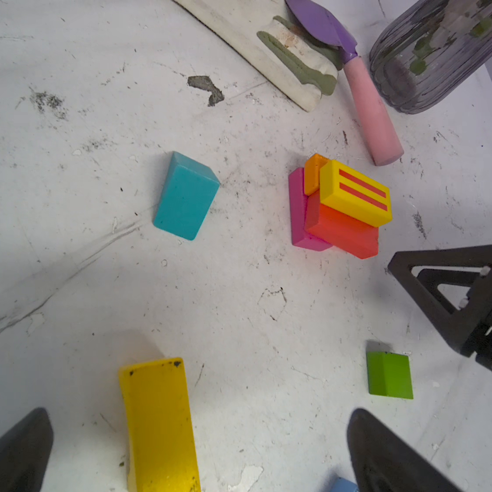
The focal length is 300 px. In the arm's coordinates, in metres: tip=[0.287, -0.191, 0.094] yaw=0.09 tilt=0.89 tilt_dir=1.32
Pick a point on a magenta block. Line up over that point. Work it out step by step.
Magenta block: at (304, 239)
Going straight down, the gripper lands at: (159, 414)
Error right in the image ~ 0.112 m
Error up in the image ~ 0.106 m
Image right, in the arm's axes = (cos(yaw), sin(yaw)) = (cos(0.09), sin(0.09)) = (0.996, 0.090)
Image up, in the arm's axes = (-sin(yaw), cos(yaw)) = (-0.090, 0.996)
Move = error right * image right + error up * image up = 0.112 * (0.996, 0.090) + 0.106 * (-0.090, 0.996) = (0.102, 0.116) m
Goal = tip + move = (0.287, -0.191) + (0.102, 0.116) = (0.389, -0.075) m
Length of the move = sqrt(0.102**2 + 0.116**2) = 0.154 m
Lined up to begin with (within 0.02 m)? 0.154 >= 0.02, so no
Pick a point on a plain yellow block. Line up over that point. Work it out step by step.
Plain yellow block: at (164, 484)
Going straight down, the gripper lands at: (159, 414)
Error right in the image ~ 0.005 m
Error up in the image ~ -0.027 m
Image right, in the arm's axes = (cos(yaw), sin(yaw)) = (cos(0.09), sin(0.09)) = (0.996, 0.090)
Image up, in the arm's axes = (-sin(yaw), cos(yaw)) = (-0.090, 0.996)
Move = error right * image right + error up * image up = 0.005 * (0.996, 0.090) + (-0.027) * (-0.090, 0.996) = (0.007, -0.026) m
Goal = tip + move = (0.287, -0.191) + (0.007, -0.026) = (0.294, -0.217) m
Length of the move = sqrt(0.007**2 + (-0.026)**2) = 0.027 m
Lined up to begin with (within 0.02 m)? 0.027 >= 0.02, so no
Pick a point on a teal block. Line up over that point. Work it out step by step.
Teal block: at (191, 187)
Going straight down, the gripper lands at: (159, 414)
Error right in the image ~ 0.016 m
Error up in the image ~ 0.118 m
Image right, in the arm's axes = (cos(yaw), sin(yaw)) = (cos(0.09), sin(0.09)) = (0.996, 0.090)
Image up, in the arm's axes = (-sin(yaw), cos(yaw)) = (-0.090, 0.996)
Move = error right * image right + error up * image up = 0.016 * (0.996, 0.090) + 0.118 * (-0.090, 0.996) = (0.005, 0.119) m
Goal = tip + move = (0.287, -0.191) + (0.005, 0.119) = (0.292, -0.072) m
Length of the move = sqrt(0.005**2 + 0.119**2) = 0.119 m
Lined up to begin with (within 0.02 m)? 0.119 >= 0.02, so no
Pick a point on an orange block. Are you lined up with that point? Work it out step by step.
Orange block: at (342, 230)
Going straight down, the gripper lands at: (159, 414)
Error right in the image ~ 0.134 m
Error up in the image ~ 0.109 m
Image right, in the arm's axes = (cos(yaw), sin(yaw)) = (cos(0.09), sin(0.09)) = (0.996, 0.090)
Image up, in the arm's axes = (-sin(yaw), cos(yaw)) = (-0.090, 0.996)
Move = error right * image right + error up * image up = 0.134 * (0.996, 0.090) + 0.109 * (-0.090, 0.996) = (0.124, 0.121) m
Goal = tip + move = (0.287, -0.191) + (0.124, 0.121) = (0.411, -0.070) m
Length of the move = sqrt(0.124**2 + 0.121**2) = 0.173 m
Lined up (within 0.02 m)? 0.173 >= 0.02, so no
